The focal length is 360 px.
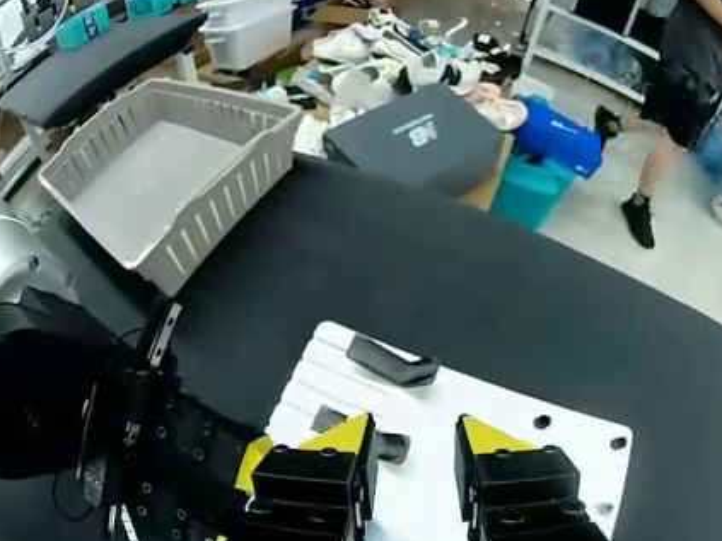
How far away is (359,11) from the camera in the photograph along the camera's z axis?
81.97 inches

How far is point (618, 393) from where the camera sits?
25.8 centimetres

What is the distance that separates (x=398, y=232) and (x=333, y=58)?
1.000 meters

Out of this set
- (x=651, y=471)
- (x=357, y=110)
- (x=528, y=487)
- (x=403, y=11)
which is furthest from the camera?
(x=403, y=11)

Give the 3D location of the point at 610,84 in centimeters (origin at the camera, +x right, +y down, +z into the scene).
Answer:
(187.9, -151.3, 204.8)

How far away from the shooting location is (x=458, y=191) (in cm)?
70.0

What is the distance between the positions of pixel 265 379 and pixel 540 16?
3036 mm

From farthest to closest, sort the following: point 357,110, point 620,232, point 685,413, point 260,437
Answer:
1. point 620,232
2. point 357,110
3. point 685,413
4. point 260,437

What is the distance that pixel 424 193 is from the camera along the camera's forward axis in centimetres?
39.8

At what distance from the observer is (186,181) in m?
0.424

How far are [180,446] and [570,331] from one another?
326 mm

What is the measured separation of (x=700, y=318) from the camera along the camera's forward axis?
0.968 feet

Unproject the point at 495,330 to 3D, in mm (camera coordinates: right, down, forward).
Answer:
(120, 54, 302)

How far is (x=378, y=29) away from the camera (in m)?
0.998

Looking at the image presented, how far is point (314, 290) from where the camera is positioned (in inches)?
12.98

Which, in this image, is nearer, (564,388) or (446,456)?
(446,456)

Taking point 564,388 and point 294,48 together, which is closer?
point 564,388

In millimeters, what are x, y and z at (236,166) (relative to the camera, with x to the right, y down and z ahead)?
(-119, -97, 315)

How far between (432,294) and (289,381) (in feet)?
0.490

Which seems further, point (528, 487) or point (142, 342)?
point (142, 342)

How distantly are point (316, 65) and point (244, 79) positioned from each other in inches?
19.08

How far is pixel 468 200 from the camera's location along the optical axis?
75.0 centimetres

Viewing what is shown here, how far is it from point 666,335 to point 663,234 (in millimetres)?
1625
